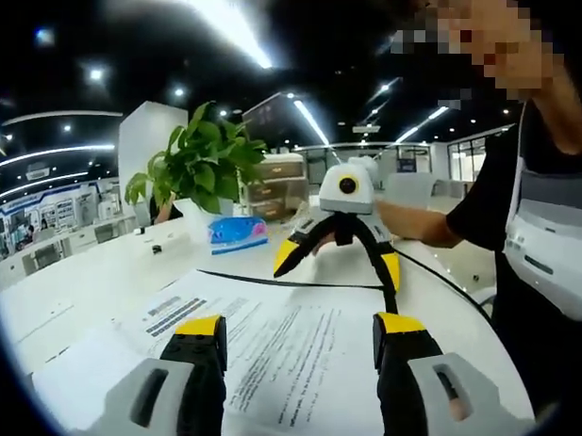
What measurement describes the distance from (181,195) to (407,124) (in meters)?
6.36

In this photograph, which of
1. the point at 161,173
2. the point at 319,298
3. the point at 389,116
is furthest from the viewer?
the point at 389,116

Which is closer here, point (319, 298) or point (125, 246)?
point (319, 298)

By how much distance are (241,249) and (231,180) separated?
15.3 centimetres

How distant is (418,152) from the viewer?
5.08 m

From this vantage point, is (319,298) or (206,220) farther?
(206,220)

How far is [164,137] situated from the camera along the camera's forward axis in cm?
268.3

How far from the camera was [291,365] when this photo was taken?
0.12 metres

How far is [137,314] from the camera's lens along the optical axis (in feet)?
0.59

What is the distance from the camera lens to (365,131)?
16.884 ft

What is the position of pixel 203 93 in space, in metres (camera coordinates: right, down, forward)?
(-1.652, -2.335, 2.960)

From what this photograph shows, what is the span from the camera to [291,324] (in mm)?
174

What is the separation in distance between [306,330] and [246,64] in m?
3.52

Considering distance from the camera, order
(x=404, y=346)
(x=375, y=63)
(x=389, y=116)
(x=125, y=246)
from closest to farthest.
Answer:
(x=404, y=346) → (x=125, y=246) → (x=375, y=63) → (x=389, y=116)

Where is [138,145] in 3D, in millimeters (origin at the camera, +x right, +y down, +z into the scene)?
(-2424, -1169, 2333)

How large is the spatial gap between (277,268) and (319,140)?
230.77 inches

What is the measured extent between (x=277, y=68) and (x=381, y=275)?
11.957 ft

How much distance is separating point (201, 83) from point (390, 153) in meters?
5.24

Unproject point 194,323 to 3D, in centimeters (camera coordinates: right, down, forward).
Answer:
(-5.2, 5.6, 8.7)

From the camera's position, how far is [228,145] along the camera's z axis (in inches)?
16.70

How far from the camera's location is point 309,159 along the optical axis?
563.6 cm

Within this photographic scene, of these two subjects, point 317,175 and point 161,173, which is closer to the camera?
point 161,173

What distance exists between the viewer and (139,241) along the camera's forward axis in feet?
1.92
